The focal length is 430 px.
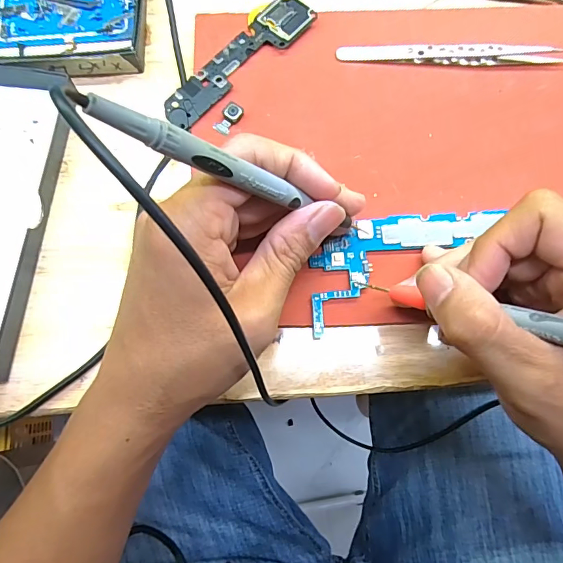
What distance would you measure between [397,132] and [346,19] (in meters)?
0.085

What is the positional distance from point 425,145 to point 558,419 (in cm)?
15.6

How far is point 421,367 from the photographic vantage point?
225 mm

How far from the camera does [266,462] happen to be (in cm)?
46.4

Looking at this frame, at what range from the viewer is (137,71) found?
26.6cm

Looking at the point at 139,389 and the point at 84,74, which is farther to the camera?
the point at 84,74

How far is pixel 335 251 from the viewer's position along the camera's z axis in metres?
0.228

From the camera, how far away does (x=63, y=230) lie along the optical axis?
0.256 metres

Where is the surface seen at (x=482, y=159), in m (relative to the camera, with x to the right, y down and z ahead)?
(0.113, -0.068, 0.243)

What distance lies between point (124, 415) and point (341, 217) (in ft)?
0.395

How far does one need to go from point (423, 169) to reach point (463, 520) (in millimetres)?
263

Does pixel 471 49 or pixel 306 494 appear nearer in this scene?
pixel 471 49

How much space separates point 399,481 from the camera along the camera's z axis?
1.214 feet

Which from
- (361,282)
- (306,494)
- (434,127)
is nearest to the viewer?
(361,282)

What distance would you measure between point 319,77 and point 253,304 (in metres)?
0.161

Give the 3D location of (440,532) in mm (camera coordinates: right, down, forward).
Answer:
(124, 195, 334)

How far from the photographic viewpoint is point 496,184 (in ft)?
0.781

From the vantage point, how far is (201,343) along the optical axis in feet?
0.536

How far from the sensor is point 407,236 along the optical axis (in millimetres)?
229

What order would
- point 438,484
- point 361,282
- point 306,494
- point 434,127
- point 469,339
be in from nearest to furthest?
point 469,339
point 361,282
point 434,127
point 438,484
point 306,494

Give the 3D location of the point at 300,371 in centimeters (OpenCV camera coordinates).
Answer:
(1.0, 4.6, 22.3)

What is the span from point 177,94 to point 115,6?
0.253 ft

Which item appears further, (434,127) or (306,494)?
(306,494)
